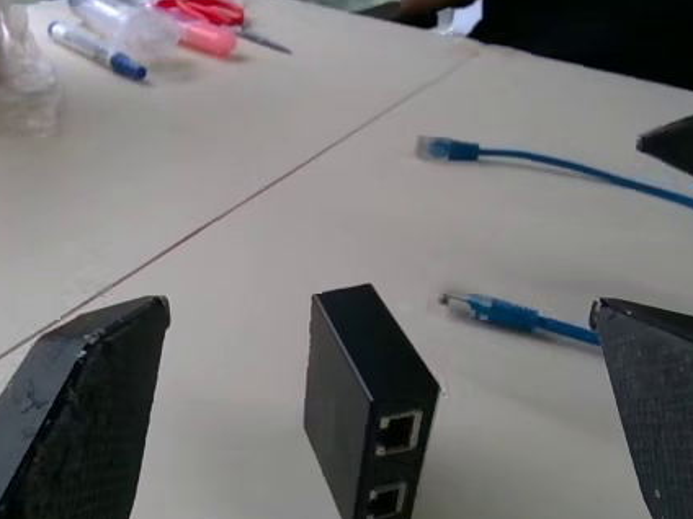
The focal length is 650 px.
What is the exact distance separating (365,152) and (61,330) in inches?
12.47

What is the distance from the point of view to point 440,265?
289 millimetres

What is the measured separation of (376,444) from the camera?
0.155 metres

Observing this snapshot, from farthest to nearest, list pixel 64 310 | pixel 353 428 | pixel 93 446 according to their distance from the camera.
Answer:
1. pixel 64 310
2. pixel 353 428
3. pixel 93 446

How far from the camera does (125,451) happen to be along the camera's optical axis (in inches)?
3.13

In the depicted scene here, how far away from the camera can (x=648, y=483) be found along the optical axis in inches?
3.38

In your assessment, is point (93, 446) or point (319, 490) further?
point (319, 490)

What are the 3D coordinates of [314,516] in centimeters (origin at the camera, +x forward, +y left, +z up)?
(17.7, 0.9, -7.1)

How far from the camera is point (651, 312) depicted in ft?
0.299

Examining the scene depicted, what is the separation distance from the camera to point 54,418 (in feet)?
0.209

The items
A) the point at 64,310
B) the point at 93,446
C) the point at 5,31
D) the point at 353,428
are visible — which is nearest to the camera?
the point at 93,446

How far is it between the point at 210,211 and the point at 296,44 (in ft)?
1.006

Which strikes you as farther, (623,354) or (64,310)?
(64,310)

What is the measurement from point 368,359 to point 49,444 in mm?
104

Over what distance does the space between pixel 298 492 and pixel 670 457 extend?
0.400 feet

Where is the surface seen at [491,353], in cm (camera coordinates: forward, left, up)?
(24.5, -5.4, -3.6)

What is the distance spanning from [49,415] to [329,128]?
0.361 m

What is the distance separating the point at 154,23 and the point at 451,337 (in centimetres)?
36.7

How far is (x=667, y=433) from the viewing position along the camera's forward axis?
0.082m

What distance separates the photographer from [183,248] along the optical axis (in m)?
0.283

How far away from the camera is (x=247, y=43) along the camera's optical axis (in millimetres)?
565

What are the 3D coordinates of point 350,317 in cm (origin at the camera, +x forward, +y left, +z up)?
(17.4, -0.1, -1.6)

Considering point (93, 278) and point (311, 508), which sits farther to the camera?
point (93, 278)
